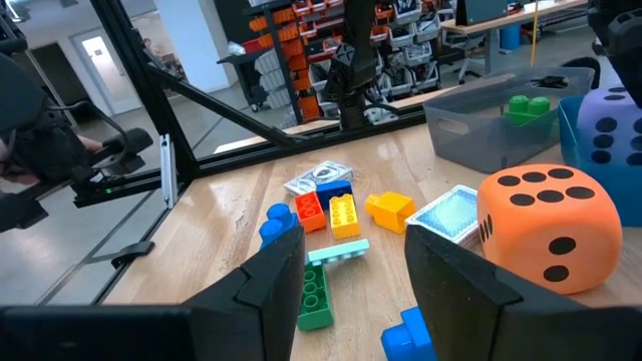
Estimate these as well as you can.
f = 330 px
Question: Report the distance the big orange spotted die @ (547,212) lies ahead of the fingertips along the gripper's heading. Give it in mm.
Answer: 111 millimeters

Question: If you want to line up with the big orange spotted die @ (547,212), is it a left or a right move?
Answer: right

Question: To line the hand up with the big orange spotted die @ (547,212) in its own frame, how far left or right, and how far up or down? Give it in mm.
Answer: right by 148 millimeters, down by 44 millimeters

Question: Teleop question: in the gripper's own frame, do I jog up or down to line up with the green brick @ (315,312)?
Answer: down

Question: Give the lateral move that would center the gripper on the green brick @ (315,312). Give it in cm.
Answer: left by 1.7 centimeters

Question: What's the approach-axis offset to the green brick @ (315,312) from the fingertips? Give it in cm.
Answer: 12.2 centimeters

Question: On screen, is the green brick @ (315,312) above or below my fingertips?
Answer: below

